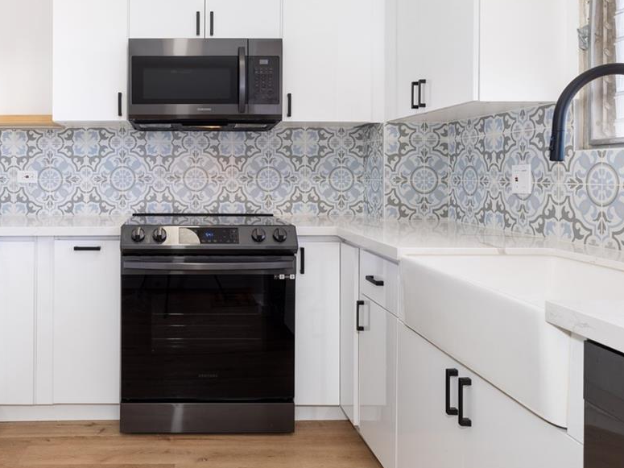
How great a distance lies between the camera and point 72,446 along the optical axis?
225 cm

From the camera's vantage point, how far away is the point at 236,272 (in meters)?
2.37

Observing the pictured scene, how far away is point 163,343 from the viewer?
2.37 metres

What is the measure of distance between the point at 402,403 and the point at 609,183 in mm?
948

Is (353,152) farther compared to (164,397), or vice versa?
(353,152)

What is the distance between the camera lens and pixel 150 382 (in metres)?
2.38

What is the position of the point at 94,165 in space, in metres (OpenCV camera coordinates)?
(-1.20, -0.37, 2.78)

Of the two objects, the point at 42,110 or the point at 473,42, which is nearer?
the point at 473,42

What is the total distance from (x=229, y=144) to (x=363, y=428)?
151cm

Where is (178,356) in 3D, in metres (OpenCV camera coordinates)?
(-0.60, 0.53, 2.39)

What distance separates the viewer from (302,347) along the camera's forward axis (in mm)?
2609

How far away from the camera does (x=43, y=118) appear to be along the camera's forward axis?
2.44 m

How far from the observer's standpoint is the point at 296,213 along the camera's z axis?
3.02 metres

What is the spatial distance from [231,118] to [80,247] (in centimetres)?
93

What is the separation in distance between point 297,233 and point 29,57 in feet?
5.72

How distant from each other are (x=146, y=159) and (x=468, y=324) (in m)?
1.98

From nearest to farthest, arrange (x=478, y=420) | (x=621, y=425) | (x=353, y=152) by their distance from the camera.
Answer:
(x=621, y=425) < (x=478, y=420) < (x=353, y=152)

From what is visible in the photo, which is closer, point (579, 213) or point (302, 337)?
point (579, 213)

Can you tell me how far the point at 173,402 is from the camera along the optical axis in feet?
7.93

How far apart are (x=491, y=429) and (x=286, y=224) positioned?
1258 millimetres

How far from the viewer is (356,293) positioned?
249 centimetres

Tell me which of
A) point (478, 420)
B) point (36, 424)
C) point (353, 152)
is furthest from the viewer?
point (353, 152)

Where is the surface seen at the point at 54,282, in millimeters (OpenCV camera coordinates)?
(-1181, 225, 2326)
